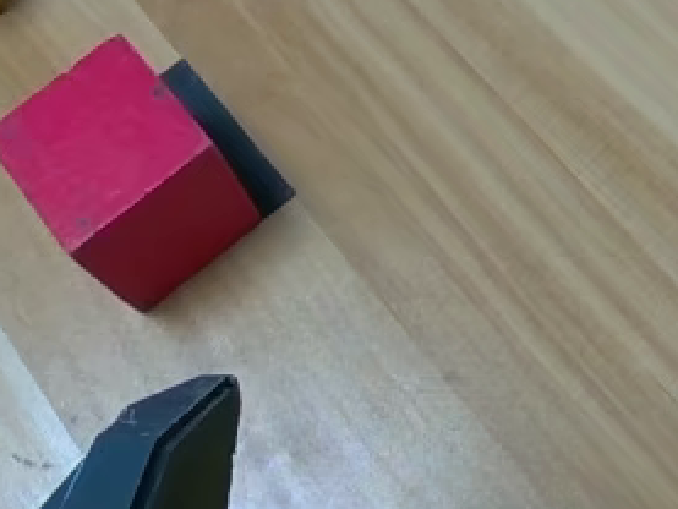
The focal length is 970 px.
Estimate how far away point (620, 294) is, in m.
0.231
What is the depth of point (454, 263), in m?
0.238
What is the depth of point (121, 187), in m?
0.210
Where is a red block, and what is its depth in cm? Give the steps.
Pixel: (123, 174)
Edges: (50, 83), (197, 269)
Size in pixels = sqrt((197 - 50)**2 + (269 - 83)**2) = 237 px
Actual size ~ 5.4 cm
Distance from the camera = focal length * actual size / size in pixels = 970 * 5.4 / 237 = 22.1 cm
